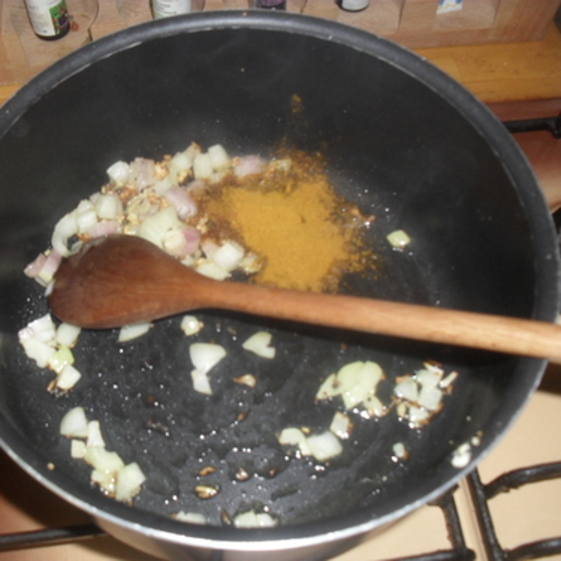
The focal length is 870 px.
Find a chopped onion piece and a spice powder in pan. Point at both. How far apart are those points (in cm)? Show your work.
Chopped onion piece: at (358, 382), depth: about 37.2 cm
Spice powder in pan: at (292, 225), depth: about 40.3 cm
Gap in the image plane: about 7.4 cm
Depth gap = 40.3 - 37.2 = 3.1 cm
Straight-line distance = sqrt(gap in the image plane^2 + depth gap^2) = sqrt(7.4^2 + 3.1^2) = 8.0 cm
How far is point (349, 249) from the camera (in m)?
0.402
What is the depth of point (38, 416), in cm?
36.8
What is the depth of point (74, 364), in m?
0.379
